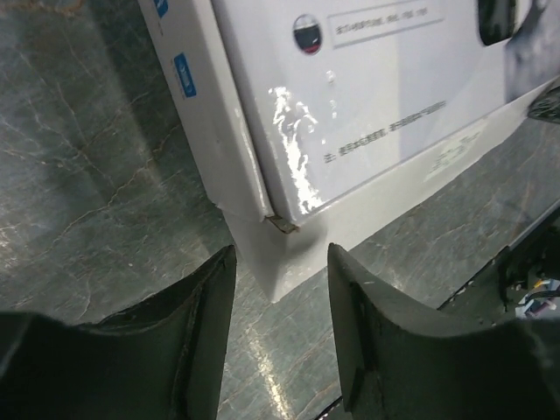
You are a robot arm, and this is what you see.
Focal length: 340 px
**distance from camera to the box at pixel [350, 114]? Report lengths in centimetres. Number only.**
14.3

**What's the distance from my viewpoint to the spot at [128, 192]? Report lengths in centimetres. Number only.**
15.9

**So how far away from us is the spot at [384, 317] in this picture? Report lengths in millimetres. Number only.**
74

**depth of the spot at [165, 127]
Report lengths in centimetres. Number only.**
16.3

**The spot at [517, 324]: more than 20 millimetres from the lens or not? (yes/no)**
Yes.

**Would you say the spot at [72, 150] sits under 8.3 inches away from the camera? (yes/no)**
Yes.

